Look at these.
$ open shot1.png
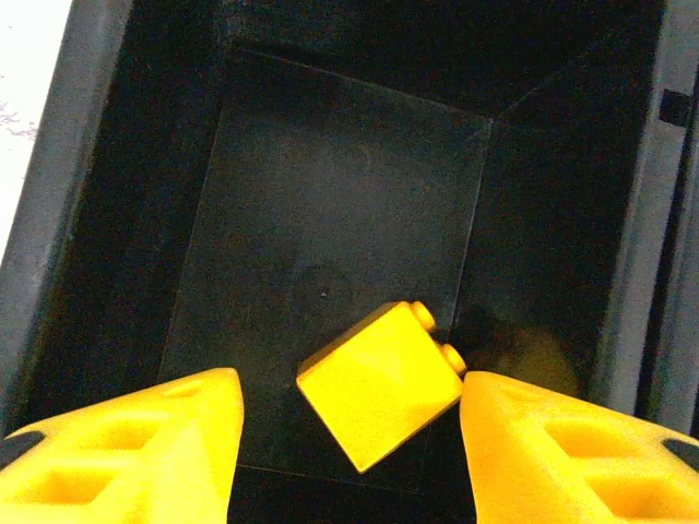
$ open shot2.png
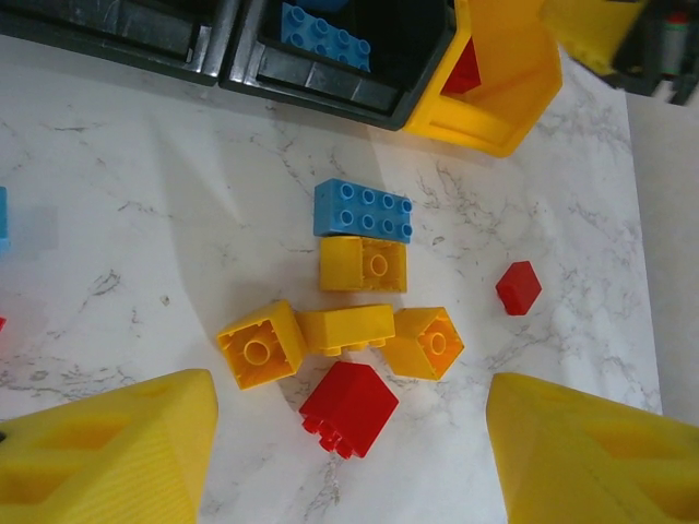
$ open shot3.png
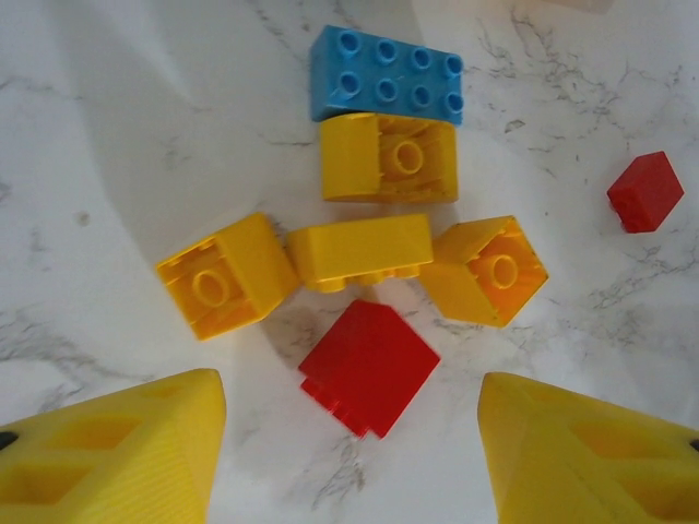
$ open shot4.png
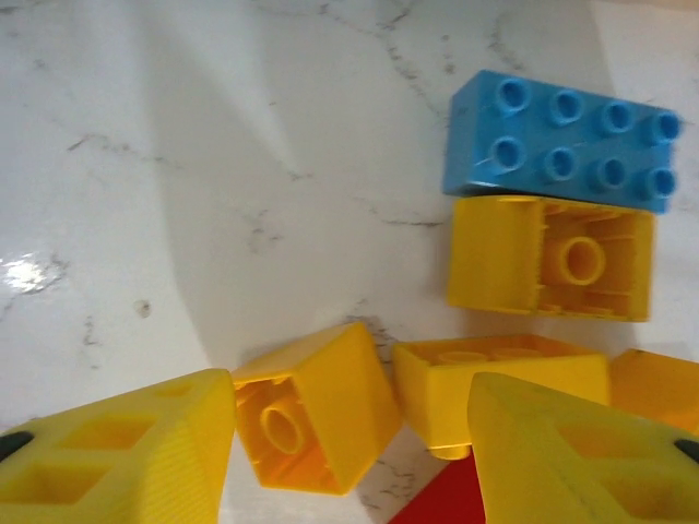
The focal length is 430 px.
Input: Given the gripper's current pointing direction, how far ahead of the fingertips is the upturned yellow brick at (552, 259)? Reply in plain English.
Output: It's 3.4 cm.
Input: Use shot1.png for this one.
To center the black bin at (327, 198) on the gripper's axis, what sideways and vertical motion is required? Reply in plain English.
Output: 0.9 cm to the left and 1.6 cm up.
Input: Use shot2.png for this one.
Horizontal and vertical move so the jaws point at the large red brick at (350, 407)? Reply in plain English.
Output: The offset is 0.2 cm to the left and 10.5 cm down.
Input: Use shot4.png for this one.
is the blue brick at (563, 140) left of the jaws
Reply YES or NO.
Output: NO
